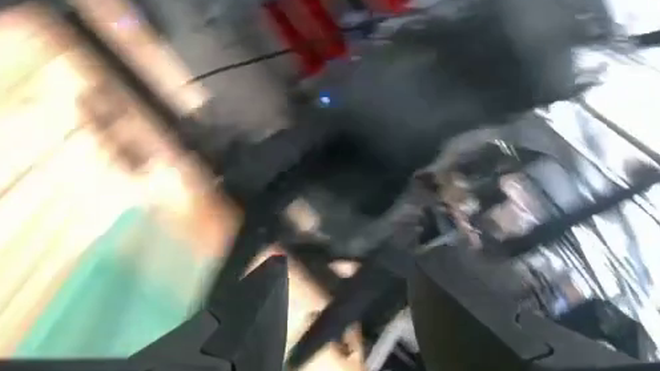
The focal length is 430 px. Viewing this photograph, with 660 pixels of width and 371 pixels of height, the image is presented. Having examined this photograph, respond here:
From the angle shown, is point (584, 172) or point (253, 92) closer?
point (253, 92)

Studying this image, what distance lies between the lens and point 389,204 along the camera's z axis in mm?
219

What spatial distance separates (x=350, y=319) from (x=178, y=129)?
1.622 ft

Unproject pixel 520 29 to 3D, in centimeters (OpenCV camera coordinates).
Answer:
(8.7, -7.1, 20.4)

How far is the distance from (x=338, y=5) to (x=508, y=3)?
384.2 cm

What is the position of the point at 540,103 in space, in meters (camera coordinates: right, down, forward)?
(0.103, -0.040, 0.217)

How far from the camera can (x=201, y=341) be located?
61 millimetres

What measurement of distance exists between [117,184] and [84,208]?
61mm

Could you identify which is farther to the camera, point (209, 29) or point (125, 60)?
point (209, 29)

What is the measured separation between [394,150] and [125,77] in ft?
1.628

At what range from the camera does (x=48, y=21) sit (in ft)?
1.651

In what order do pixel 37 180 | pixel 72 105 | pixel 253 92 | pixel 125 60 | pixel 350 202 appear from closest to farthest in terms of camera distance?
pixel 350 202, pixel 37 180, pixel 72 105, pixel 125 60, pixel 253 92

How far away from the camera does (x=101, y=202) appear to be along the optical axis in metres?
0.430

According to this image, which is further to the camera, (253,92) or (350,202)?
(253,92)

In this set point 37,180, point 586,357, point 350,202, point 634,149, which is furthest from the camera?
point 634,149

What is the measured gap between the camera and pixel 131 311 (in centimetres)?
39.0

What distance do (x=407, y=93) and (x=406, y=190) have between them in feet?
0.161

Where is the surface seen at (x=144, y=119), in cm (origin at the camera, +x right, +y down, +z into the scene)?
(-25.1, -9.0, 57.2)

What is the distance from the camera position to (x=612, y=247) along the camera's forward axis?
158.34 inches

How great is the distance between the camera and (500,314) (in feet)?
0.240

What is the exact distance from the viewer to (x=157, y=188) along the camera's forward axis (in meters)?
0.520

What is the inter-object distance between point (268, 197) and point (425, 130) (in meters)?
0.082

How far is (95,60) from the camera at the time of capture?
544mm
